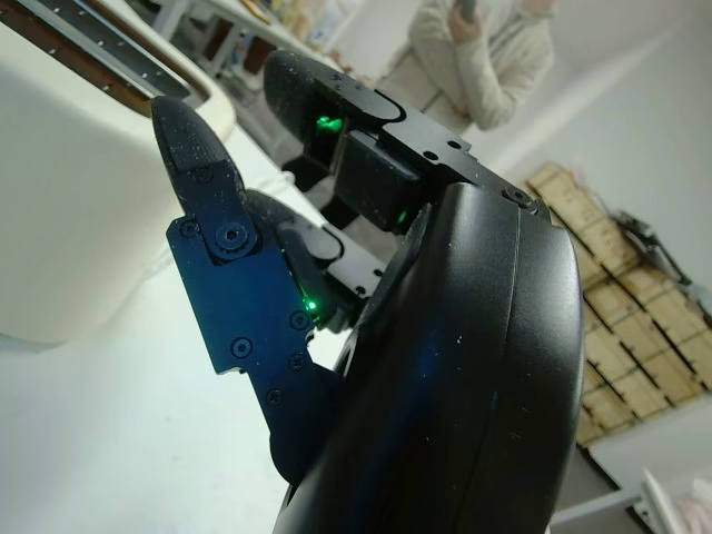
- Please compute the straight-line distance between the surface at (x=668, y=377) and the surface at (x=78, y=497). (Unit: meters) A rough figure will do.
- Around 3.37 meters.
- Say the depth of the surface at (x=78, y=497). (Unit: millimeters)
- The depth is 174 millimeters.
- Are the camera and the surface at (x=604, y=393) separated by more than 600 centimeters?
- no
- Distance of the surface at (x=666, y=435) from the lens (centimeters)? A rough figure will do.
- Estimated at 251 centimeters.
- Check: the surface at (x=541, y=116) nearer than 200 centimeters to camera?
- no
